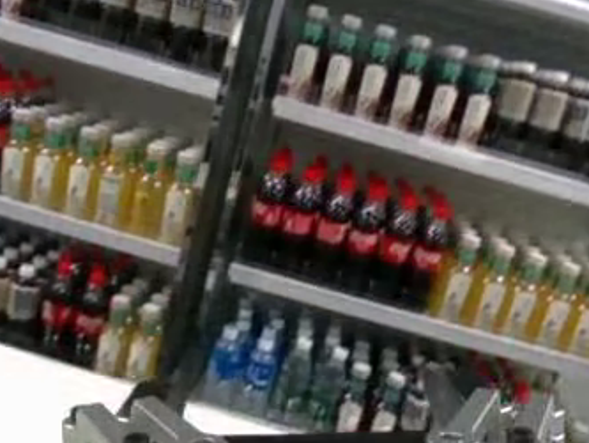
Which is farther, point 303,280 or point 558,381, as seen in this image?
point 558,381

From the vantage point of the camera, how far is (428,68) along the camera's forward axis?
122.7 centimetres

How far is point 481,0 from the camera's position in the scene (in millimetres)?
1217

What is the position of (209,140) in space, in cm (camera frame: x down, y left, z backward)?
(-15.1, 16.1, -112.4)

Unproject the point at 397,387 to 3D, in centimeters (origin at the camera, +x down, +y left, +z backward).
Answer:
(36.3, -22.5, -126.6)

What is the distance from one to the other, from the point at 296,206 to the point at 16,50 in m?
0.829

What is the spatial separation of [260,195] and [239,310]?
0.325 meters

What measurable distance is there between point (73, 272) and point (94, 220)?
5.12 inches

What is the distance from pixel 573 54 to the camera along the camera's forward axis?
136.8 cm

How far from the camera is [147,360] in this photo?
1.294m

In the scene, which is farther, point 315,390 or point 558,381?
point 558,381

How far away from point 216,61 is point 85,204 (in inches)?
16.34

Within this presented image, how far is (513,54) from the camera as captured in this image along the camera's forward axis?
140.1 cm

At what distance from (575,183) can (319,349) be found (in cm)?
65.3

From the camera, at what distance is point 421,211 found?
4.198 feet

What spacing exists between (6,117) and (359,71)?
0.760 metres

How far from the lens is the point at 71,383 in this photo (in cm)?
51.8

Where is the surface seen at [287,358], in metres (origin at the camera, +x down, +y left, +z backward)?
(0.301, 0.016, -1.271)

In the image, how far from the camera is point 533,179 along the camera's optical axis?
1207mm

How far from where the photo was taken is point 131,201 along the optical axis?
128.0 centimetres

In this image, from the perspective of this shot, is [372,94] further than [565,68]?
No
